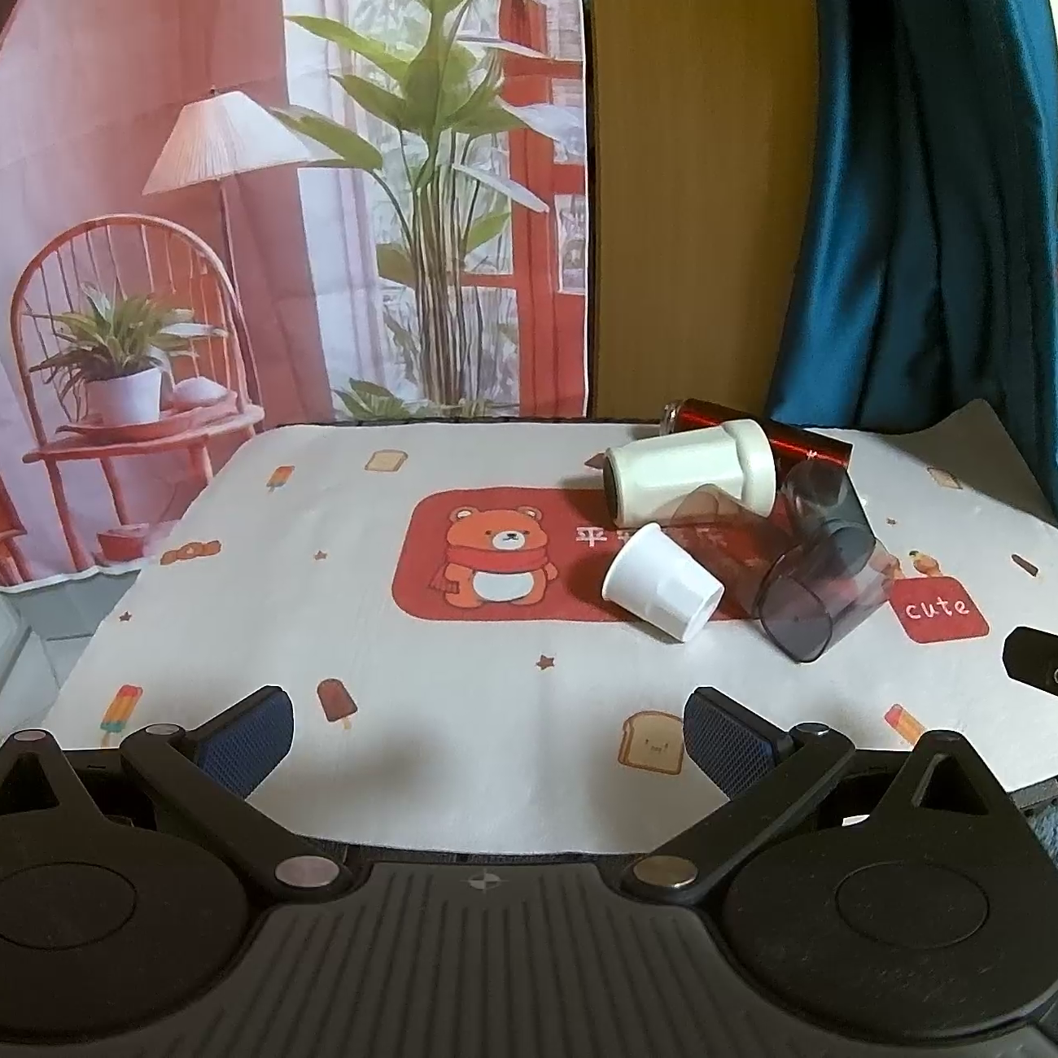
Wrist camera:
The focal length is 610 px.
A grasp on the small white cup @ (654, 578) requires a jaw opening of about 74 millimetres.
In camera coordinates, the small white cup @ (654, 578) has a depth of 387 millimetres.
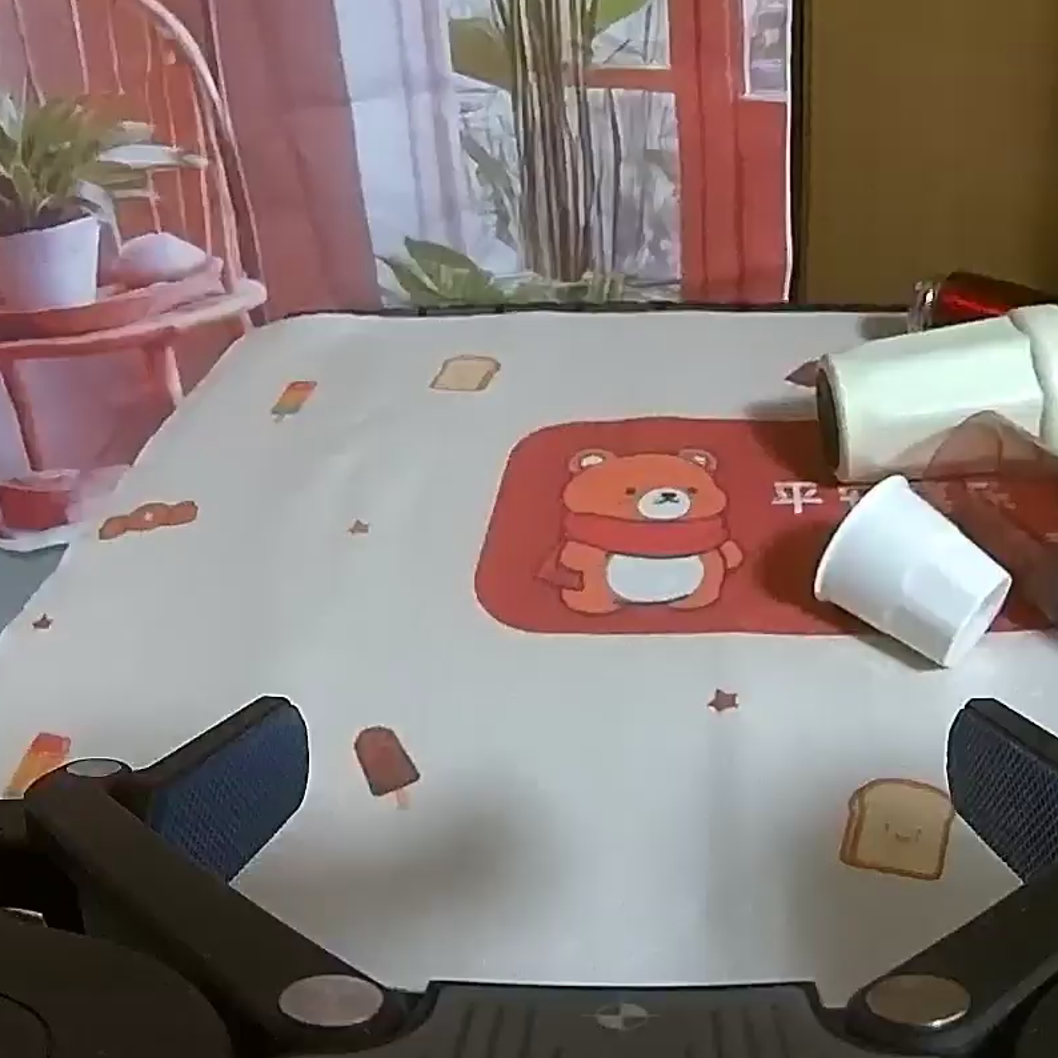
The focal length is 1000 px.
In camera coordinates, the small white cup @ (900, 569) has a depth of 392 millimetres.
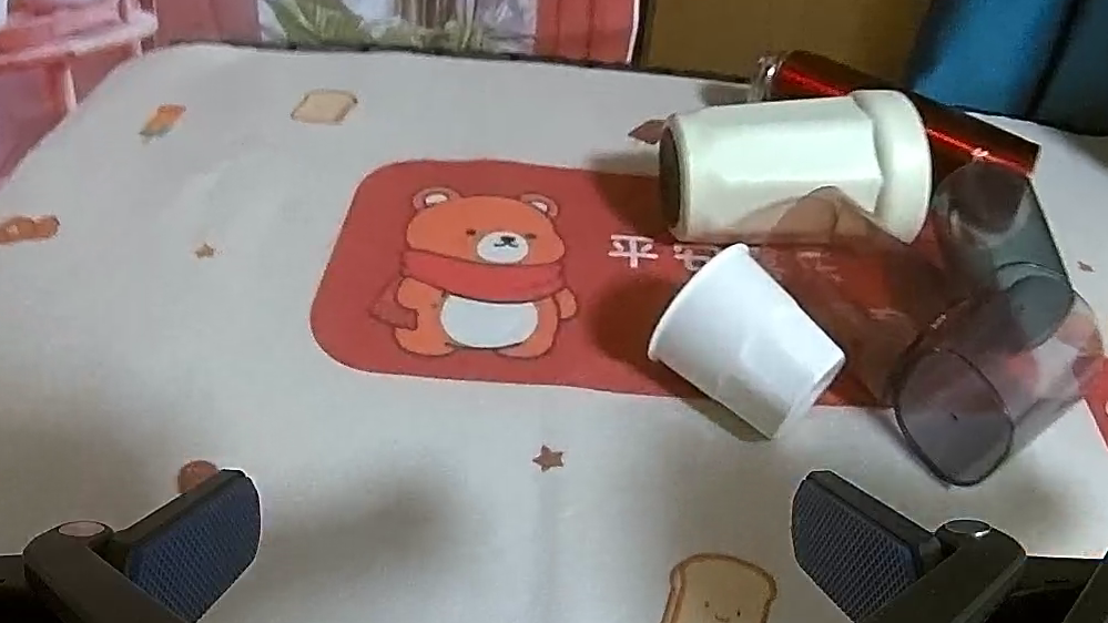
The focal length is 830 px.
In camera coordinates, the small white cup @ (734, 333) has a depth of 325 millimetres.
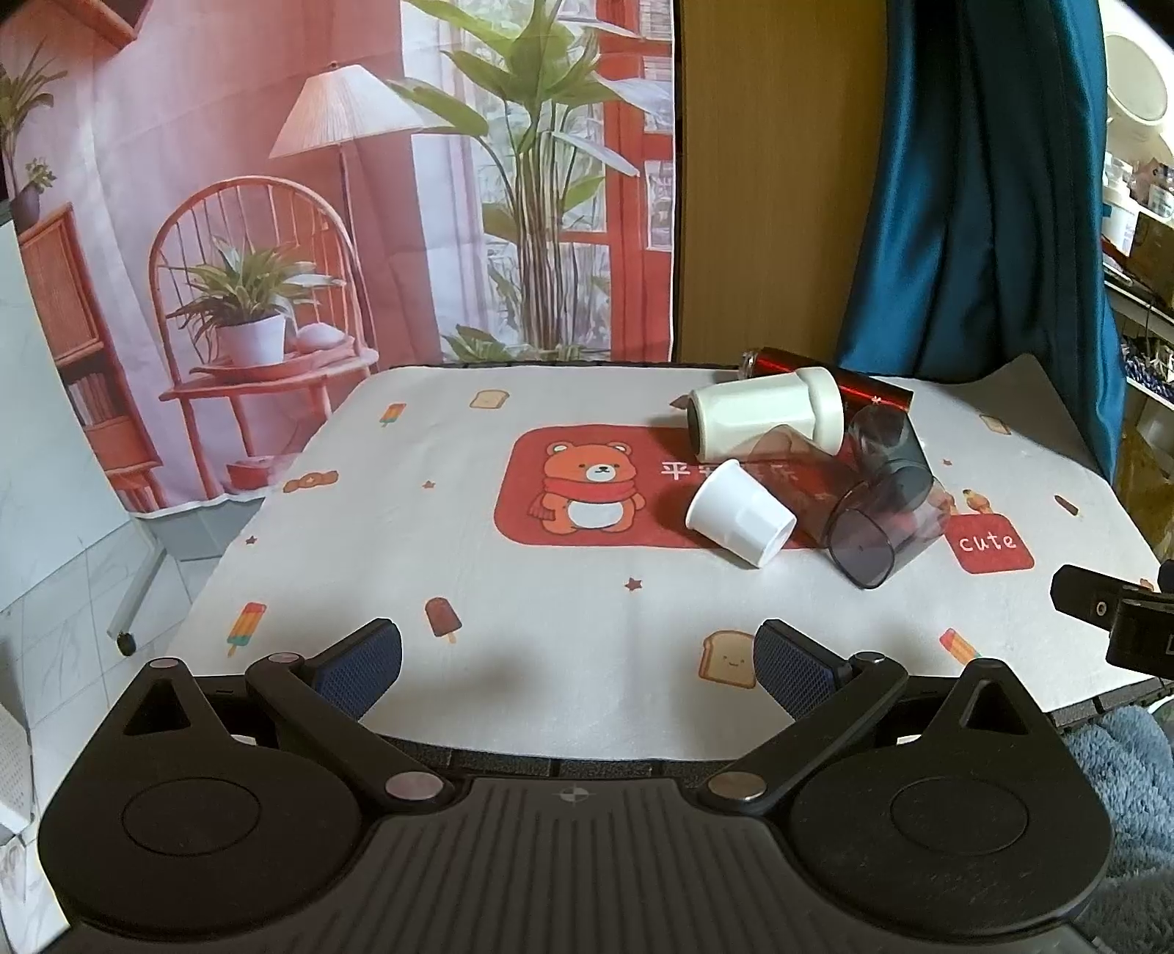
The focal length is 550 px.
In camera coordinates, the small white cup @ (735, 511) has a depth of 382 millimetres.
